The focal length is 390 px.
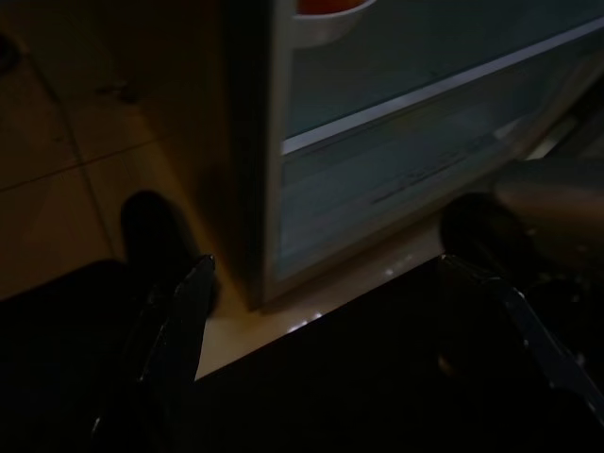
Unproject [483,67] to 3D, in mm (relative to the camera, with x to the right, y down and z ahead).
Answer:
(169, -151, 364)

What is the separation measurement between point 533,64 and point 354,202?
0.247m

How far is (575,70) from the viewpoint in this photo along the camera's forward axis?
495 mm

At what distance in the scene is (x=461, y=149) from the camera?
1.743ft

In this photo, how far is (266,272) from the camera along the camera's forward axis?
448 millimetres

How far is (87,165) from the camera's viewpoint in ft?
2.062

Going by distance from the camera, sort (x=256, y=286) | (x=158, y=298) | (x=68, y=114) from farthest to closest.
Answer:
(x=68, y=114)
(x=256, y=286)
(x=158, y=298)

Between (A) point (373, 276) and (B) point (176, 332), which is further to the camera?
(A) point (373, 276)

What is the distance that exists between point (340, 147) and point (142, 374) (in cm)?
28.8

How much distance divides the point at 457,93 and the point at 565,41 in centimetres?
16.7

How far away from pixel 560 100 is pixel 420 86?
13.04 inches

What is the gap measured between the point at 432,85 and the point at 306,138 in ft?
0.451

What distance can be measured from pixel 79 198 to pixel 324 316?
1.395 ft

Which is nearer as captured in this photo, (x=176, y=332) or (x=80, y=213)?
(x=176, y=332)

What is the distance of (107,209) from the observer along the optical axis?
59.5 cm

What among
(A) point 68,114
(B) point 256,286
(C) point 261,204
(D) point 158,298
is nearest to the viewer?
(D) point 158,298

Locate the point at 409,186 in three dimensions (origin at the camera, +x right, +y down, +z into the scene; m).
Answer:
(0.142, -0.054, 0.530)

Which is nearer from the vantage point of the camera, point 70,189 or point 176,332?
point 176,332

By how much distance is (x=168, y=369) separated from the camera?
2.91 inches

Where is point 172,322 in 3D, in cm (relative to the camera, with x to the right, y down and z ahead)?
(-2.7, 1.9, 7.7)

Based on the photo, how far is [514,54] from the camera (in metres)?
0.379

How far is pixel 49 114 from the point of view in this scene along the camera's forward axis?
2.178 ft

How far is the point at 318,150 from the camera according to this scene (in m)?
0.312
